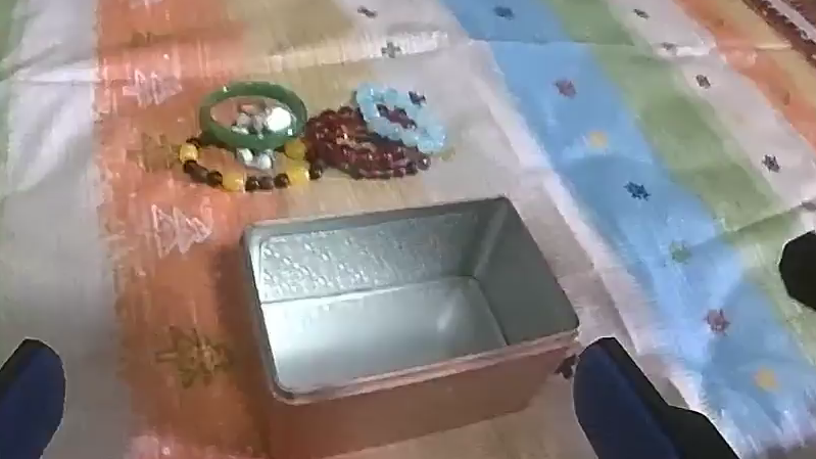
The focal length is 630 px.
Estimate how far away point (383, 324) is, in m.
0.325
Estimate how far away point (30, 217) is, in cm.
34.4
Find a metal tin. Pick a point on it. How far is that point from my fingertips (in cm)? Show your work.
Where the fingertips would meet: at (318, 336), depth ≈ 13.1 cm
Metal tin: at (408, 321), depth ≈ 32.7 cm
Ahead = object depth − fingertip depth = 32.7 − 13.1 = 19.6 cm
Right of the fingertips ≈ 4.7 cm
Down from the fingertips ≈ 4.5 cm
Total distance = √(ahead² + right² + down²) = √(19.6² + 4.7² + 4.5²) = 20.7 cm
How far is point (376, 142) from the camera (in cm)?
42.9
